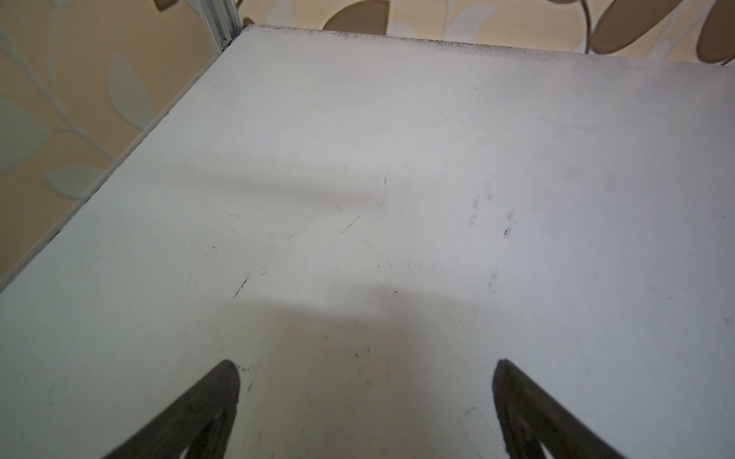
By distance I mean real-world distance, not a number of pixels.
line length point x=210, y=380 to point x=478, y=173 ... 210 mm
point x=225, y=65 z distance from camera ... 300 mm
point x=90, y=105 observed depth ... 246 mm
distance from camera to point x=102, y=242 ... 177 mm
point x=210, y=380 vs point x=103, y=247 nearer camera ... Point x=210, y=380
